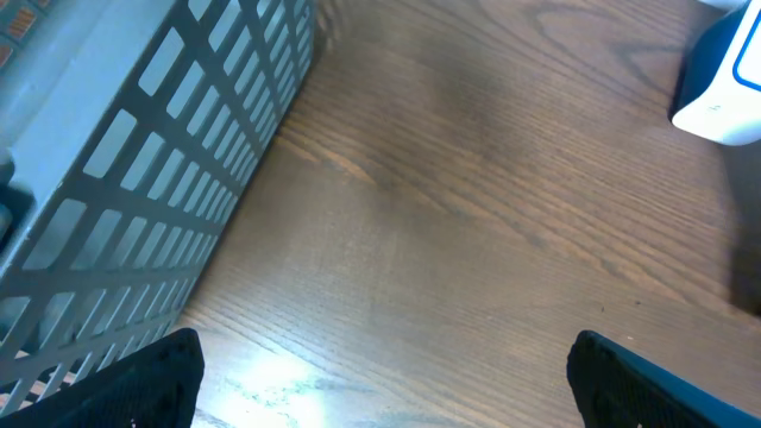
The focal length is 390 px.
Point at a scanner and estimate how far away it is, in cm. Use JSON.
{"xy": [725, 82], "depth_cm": 36.2}
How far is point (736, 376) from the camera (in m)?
0.383
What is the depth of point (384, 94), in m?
0.401
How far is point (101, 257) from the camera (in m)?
0.163
